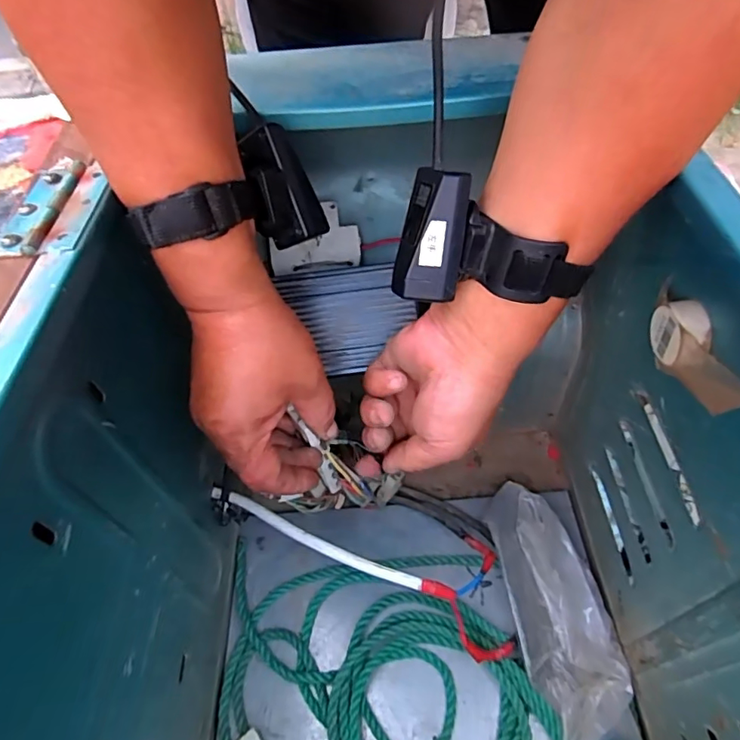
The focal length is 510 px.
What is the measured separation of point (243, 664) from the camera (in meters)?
0.43

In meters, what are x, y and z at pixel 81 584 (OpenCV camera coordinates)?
(-0.140, 0.104, 0.260)

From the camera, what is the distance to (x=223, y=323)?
288 mm

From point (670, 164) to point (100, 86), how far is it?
26.3 cm

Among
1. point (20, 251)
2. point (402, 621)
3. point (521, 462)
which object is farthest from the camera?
point (521, 462)

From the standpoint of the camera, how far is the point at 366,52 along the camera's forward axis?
353 millimetres

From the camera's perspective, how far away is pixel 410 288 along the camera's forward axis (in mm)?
279

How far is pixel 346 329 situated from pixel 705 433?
0.25m

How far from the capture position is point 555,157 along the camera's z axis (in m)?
0.24

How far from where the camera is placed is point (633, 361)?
1.176 feet

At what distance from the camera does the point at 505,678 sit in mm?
399

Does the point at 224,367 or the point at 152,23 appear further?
the point at 224,367

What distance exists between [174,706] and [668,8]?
1.529 feet

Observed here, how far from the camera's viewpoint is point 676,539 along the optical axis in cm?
32.1

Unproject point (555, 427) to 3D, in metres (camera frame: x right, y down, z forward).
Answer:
(0.193, 0.059, 0.528)

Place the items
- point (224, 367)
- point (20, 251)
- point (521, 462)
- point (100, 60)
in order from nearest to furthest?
point (100, 60) → point (20, 251) → point (224, 367) → point (521, 462)

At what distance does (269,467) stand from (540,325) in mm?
181

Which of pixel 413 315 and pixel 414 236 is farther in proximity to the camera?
pixel 413 315

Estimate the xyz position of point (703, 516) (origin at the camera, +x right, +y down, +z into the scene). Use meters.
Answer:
(0.189, 0.082, 0.288)

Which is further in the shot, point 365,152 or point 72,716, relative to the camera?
point 365,152

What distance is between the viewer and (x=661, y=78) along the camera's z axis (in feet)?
0.67

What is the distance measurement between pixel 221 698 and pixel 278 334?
313 mm

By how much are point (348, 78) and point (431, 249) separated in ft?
0.51
